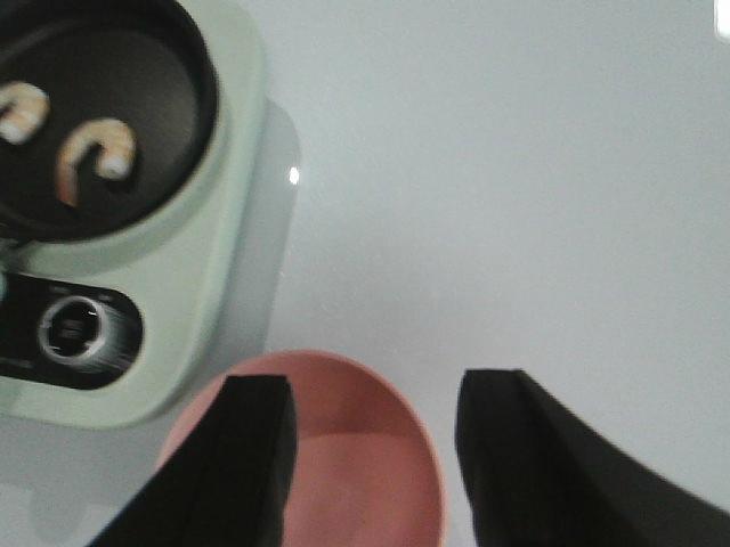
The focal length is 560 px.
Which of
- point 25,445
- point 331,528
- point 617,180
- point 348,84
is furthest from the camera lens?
point 348,84

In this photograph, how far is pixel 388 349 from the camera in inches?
12.57

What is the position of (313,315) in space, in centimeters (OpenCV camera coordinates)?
(-2.8, 3.2, 32.4)

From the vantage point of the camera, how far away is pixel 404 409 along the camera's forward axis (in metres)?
0.27

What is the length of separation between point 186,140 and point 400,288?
0.14m

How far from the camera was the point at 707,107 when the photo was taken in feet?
1.19

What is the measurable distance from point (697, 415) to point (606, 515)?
0.28 metres

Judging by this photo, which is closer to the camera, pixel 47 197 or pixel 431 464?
pixel 431 464

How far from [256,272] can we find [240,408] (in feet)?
0.79

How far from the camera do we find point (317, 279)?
0.33 metres

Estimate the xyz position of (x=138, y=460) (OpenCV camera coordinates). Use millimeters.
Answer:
(-122, 110, 310)

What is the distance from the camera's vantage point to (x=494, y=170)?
357 mm

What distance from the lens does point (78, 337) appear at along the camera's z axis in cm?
25.4

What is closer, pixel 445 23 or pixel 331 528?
pixel 331 528

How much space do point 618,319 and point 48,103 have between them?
34.6cm

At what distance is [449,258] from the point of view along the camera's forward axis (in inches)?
13.29

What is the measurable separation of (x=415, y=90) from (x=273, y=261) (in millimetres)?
152

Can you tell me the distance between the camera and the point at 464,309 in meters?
0.33

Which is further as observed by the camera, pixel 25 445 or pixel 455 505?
pixel 25 445

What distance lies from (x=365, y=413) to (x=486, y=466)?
0.21 meters

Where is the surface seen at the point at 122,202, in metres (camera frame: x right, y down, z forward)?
(-0.122, -0.030, 0.288)

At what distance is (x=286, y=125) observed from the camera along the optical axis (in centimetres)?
37.4

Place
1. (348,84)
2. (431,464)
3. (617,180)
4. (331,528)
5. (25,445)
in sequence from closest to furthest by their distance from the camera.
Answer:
(431,464), (331,528), (25,445), (617,180), (348,84)
